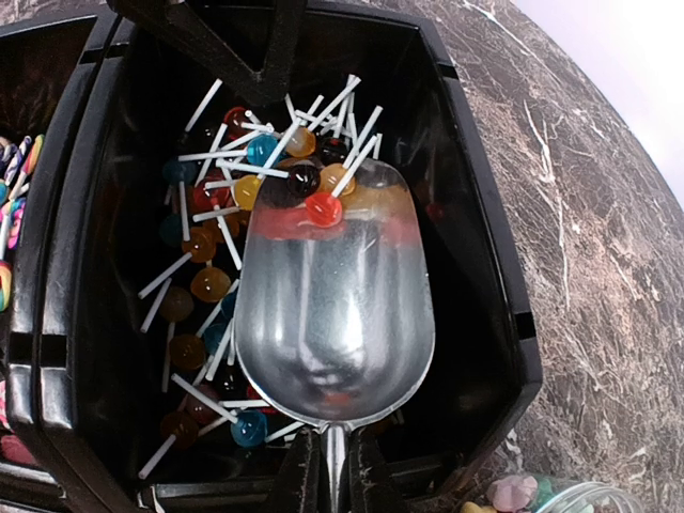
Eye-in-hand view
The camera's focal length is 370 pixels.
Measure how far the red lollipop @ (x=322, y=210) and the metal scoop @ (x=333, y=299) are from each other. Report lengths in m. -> The red lollipop @ (x=322, y=210) and the metal scoop @ (x=333, y=299) are 0.034 m apart.
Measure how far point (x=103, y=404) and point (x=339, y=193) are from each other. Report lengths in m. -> Point (x=103, y=404) and point (x=339, y=193) are 0.102 m apart.
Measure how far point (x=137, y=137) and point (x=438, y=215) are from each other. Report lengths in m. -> Point (x=137, y=137) and point (x=438, y=215) are 0.103 m apart.
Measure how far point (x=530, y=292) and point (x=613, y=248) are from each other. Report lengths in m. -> Point (x=530, y=292) and point (x=613, y=248) are 0.109 m apart.
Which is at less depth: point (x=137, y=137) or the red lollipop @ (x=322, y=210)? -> Of point (x=137, y=137) and the red lollipop @ (x=322, y=210), nearest the camera position is point (x=137, y=137).
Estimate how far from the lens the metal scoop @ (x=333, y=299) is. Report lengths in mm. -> The camera sees the metal scoop @ (x=333, y=299) at a depth of 110 mm.
